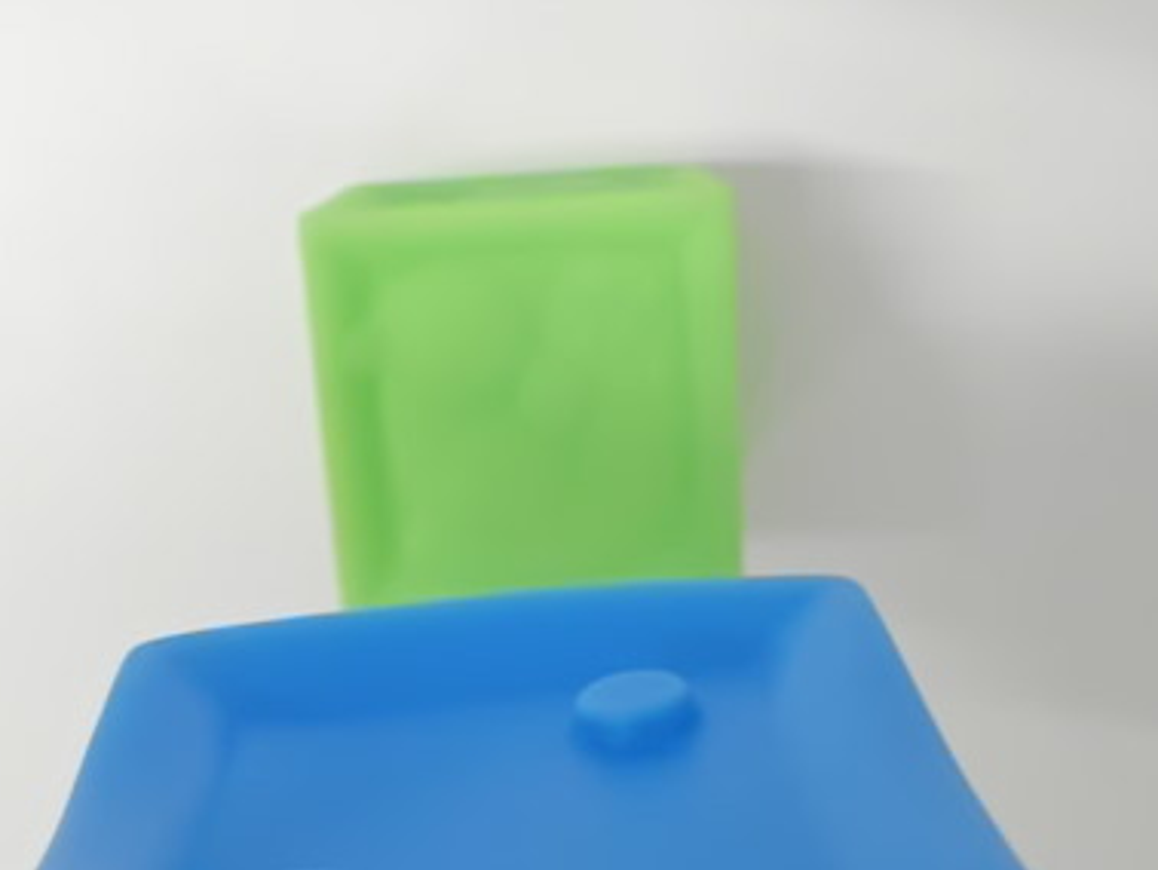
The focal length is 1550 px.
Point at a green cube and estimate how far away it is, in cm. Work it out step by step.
Pixel: (525, 338)
Endpoints: (319, 399), (737, 364)
Apparent size = sqrt((737 - 319)^2 + (399 - 364)^2) = 419 px
Physical size ≈ 5.3 cm
Depth = focal length * physical size / apparent size = 1550 * 5.3 / 419 = 19.6 cm
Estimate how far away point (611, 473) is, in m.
0.198
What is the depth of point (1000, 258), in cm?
23.8
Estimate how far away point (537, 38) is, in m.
0.229
